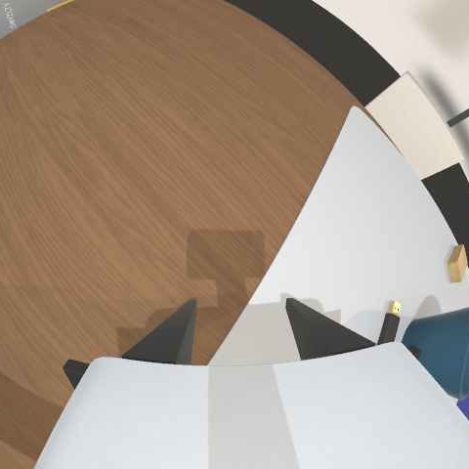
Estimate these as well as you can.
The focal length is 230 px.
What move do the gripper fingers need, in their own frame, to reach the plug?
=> right 12.8 centimeters / down 4.5 centimeters / forward 1.6 centimeters
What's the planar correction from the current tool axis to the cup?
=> right 16.4 centimeters / down 4.6 centimeters
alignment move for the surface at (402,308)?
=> right 15.8 centimeters / down 4.5 centimeters
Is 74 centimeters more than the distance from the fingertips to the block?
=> yes
